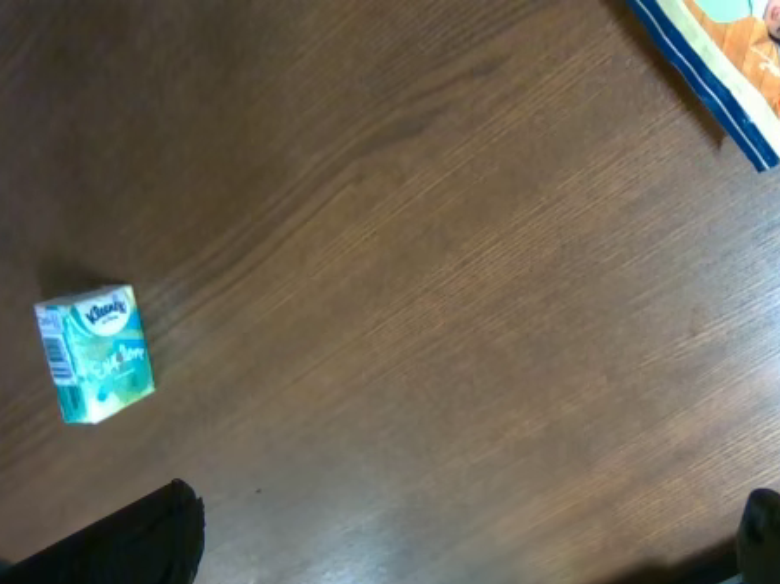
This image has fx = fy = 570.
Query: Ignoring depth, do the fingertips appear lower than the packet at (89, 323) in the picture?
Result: yes
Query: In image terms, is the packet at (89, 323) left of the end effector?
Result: yes
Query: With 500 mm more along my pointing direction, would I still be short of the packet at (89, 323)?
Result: no
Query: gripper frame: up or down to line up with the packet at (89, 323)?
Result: down
